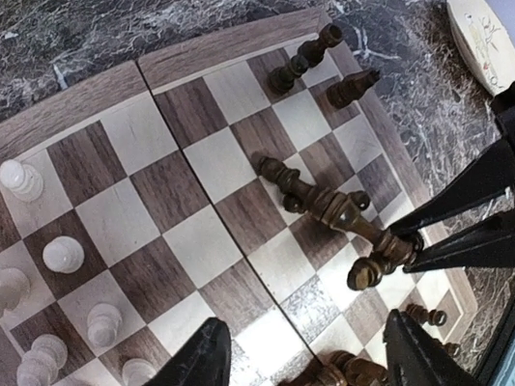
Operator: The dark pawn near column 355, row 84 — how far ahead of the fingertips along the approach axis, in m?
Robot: 0.125 m.
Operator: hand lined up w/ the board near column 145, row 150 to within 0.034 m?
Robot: No.
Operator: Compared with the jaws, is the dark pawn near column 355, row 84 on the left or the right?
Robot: Right.
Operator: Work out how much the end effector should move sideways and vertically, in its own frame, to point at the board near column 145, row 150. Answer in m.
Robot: Left 0.076 m; up 0.031 m.
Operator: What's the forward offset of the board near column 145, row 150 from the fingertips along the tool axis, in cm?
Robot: 7.0 cm.
